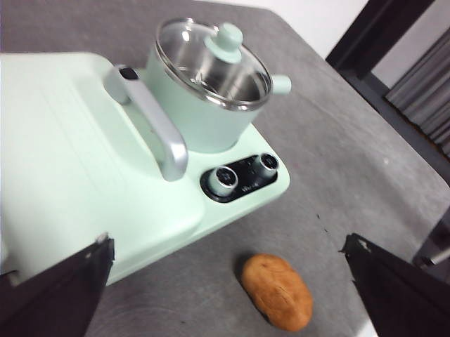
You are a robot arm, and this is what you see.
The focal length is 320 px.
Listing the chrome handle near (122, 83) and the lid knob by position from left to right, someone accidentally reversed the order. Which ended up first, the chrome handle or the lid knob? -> The lid knob
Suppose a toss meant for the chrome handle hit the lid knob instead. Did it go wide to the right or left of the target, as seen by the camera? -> Right
